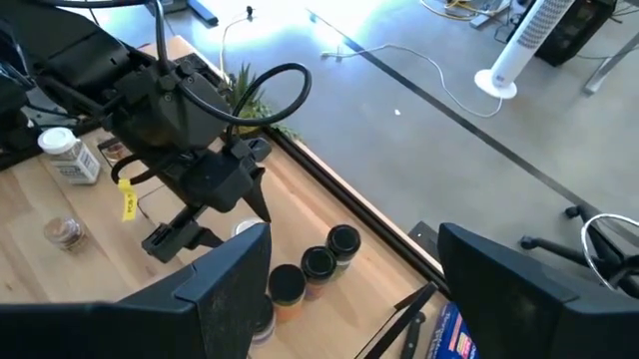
Do you know how wide the white-lidded jar at (72, 159) is? I need it in centimeters. A rough figure will do.
=> Roughly 6 cm
I need the width of the smaller jar at (65, 234). I need it in centimeters. A rough figure will do.
=> Roughly 5 cm
How far off is the white-lidded jar at (72, 159) from whoever took this picture? I need it in centimeters. A rough figure will do.
=> Roughly 51 cm
